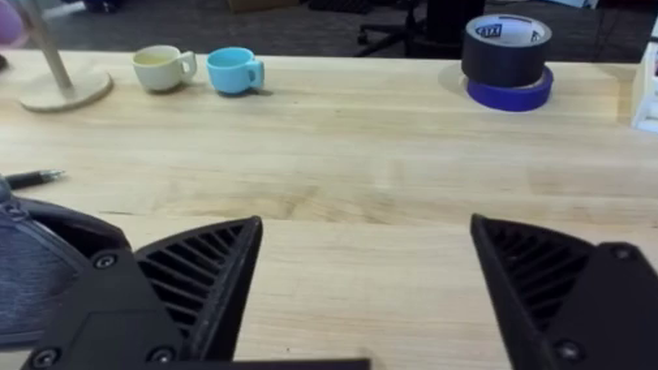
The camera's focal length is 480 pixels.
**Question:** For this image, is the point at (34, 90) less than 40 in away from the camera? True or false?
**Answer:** true

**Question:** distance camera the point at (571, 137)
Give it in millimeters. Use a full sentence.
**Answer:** Relative to the camera, the point at (571, 137) sits at a depth of 479 mm.

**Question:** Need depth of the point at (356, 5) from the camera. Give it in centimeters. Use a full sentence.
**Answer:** The distance from the camera to the point at (356, 5) is 302.6 cm.

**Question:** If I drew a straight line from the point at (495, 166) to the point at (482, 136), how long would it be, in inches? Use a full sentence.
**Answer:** As the crow flies, the point at (495, 166) to the point at (482, 136) is 2.0 in.

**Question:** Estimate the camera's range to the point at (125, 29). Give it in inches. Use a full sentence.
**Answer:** Measured from the camera, the point at (125, 29) is 119.1 in away.

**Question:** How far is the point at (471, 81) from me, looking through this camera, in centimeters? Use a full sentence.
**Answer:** The point at (471, 81) is at a depth of 53.8 cm.

